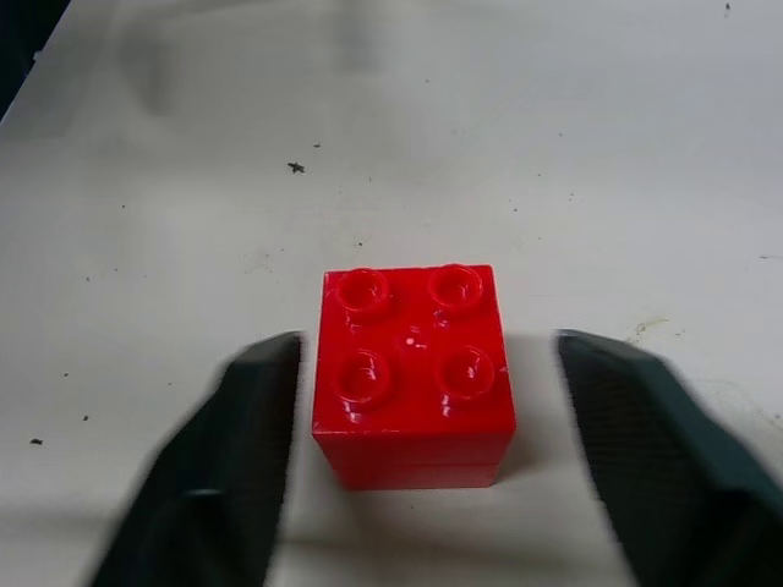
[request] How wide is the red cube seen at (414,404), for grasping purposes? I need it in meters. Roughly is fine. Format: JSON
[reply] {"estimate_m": 0.03}
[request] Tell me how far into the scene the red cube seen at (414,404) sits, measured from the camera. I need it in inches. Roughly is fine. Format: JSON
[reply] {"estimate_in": 3}
